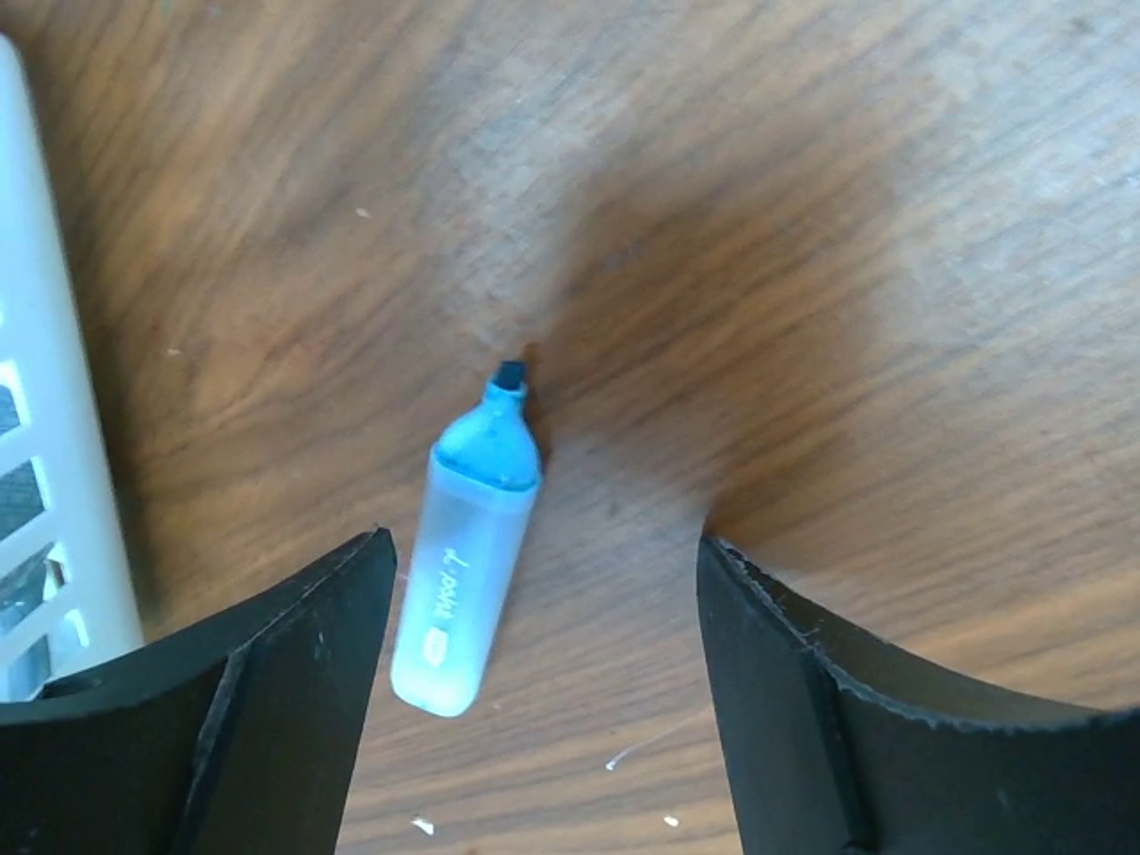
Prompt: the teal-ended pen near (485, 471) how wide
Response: 2.3 cm.

